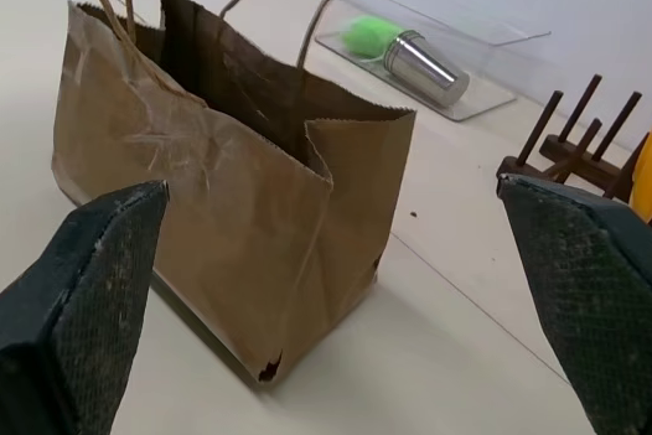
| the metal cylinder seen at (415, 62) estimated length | 0.101m |
